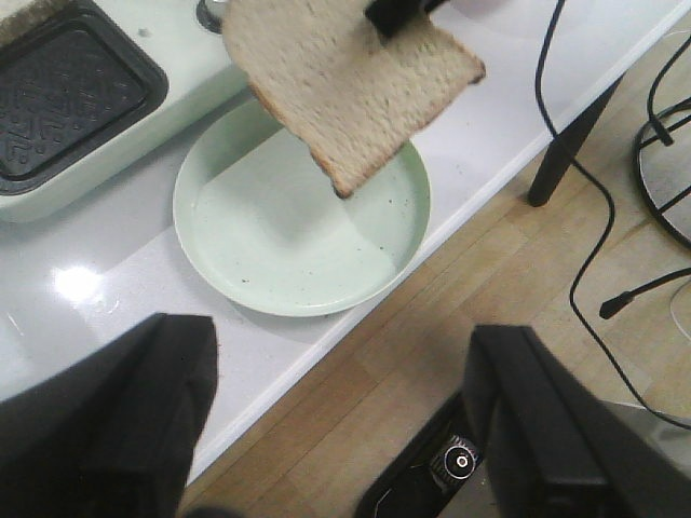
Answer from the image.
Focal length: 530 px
- distance from camera to the surface at (117, 327) (centimetres): 36.0
- range the surface at (599, 157) to the surface at (117, 327) (centimetres): 129.5
- the surface at (21, 419) depth (from camera) (centimetres): 7.1
- the surface at (445, 338) ↔ the surface at (561, 475) distance (centimetres): 110.0
- dist the surface at (519, 163) to the surface at (32, 372) (centimetres): 37.8
- closer: the surface at (519, 163) or the surface at (561, 475): surface at (561, 475)
- the surface at (599, 157) camera depth (centimetres): 134.9
